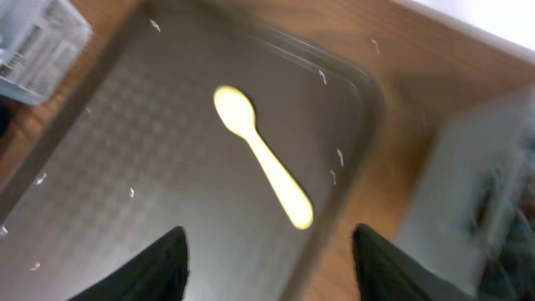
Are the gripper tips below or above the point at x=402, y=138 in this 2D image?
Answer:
below
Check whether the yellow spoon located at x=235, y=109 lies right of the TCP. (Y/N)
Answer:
N
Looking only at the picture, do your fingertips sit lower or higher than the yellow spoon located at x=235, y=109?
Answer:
lower
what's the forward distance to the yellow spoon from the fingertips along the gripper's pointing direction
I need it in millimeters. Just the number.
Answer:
210
